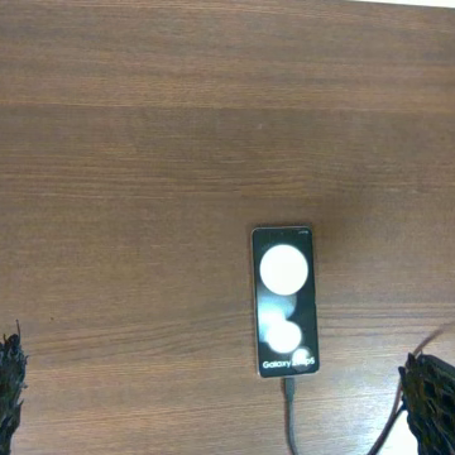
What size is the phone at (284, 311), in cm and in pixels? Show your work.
Real size ~ 16.2 cm
Opposite edges: (280, 228), (288, 374)
Size in the image = sqrt((288 - 280)**2 + (374 - 228)**2) = 146 px
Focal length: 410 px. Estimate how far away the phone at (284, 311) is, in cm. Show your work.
Depth = focal length * real size / size in the image = 410 * 16.2 / 146 = 45.5 cm
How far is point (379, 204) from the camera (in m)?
0.498
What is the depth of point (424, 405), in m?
0.090
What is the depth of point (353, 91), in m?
0.507
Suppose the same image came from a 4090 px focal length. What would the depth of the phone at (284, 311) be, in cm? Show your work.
Depth = focal length * real size / size in the image = 4090 * 16.2 / 146 = 453.8 cm
